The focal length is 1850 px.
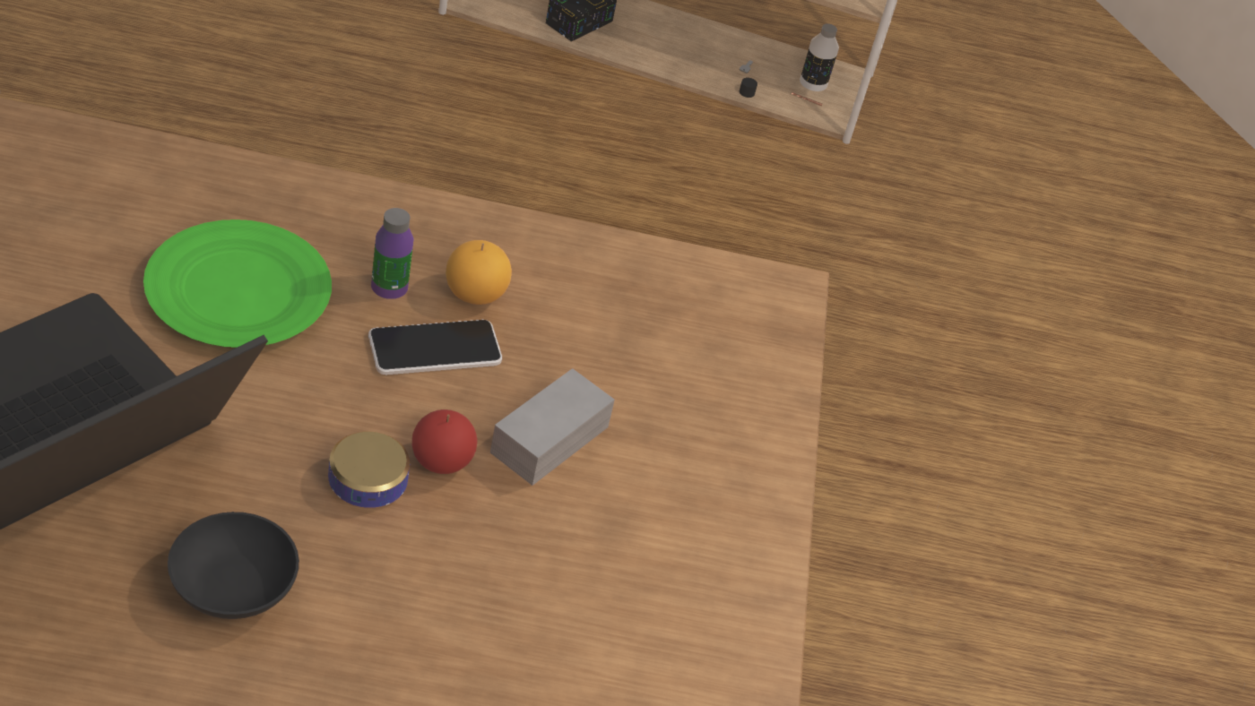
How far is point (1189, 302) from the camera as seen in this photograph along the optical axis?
3.45 m

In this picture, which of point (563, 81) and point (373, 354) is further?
point (563, 81)

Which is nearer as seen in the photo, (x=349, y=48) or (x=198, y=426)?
(x=198, y=426)

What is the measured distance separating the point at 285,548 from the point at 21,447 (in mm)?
305

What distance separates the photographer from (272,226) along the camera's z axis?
2.22 m

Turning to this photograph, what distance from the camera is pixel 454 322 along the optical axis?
2170 mm

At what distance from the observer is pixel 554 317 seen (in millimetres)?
2215

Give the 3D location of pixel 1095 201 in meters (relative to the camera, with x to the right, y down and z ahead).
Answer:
(0.915, -0.297, 3.616)

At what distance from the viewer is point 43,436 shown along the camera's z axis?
1942 millimetres

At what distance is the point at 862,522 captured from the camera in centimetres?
292.6

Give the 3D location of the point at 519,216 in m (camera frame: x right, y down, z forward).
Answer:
(-0.136, -0.172, 2.332)

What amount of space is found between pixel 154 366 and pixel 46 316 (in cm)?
14.1

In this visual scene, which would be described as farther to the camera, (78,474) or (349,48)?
(349,48)

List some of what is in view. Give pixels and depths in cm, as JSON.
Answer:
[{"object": "can", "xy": [368, 469], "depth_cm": 195.6}, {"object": "bottle", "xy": [393, 255], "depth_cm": 214.1}]

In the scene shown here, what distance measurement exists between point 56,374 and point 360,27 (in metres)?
1.74

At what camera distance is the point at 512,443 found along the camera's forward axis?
2.01 meters

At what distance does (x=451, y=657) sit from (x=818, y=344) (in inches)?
25.95

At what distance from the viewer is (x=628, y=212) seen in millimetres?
3357
